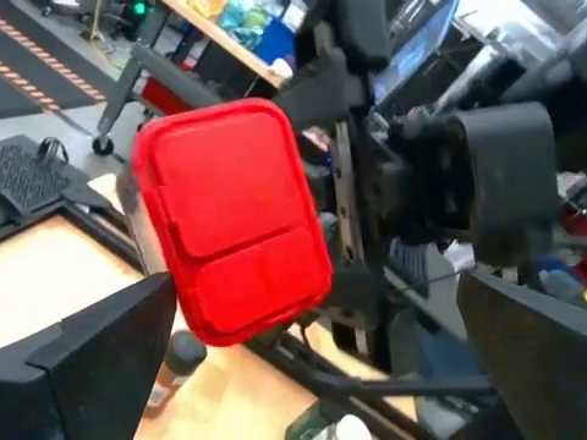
- the surface at <253, 116> further from lens than the surface at <234, 381>
- No
- the surface at <499, 137> further from lens than the surface at <94, 168>
- No
- the surface at <457, 325> further from lens than the surface at <508, 247>
- Yes
- Straight-line distance, the surface at <457, 325> to the surface at <499, 137> (centimetres)? No need to be exact.
- 106 centimetres
- Can you tell how far the surface at <42, 303> is from the camera (centimetres)? No need to be exact.
- 46 centimetres
- Quick check: how far is the surface at <253, 116> from the surface at <94, 168> (centimetres)? No need to be exact.
- 240 centimetres
- How much is the distance from the surface at <508, 247> to the surface at <42, 303> (centimetres)? No need to be exact.
- 49 centimetres
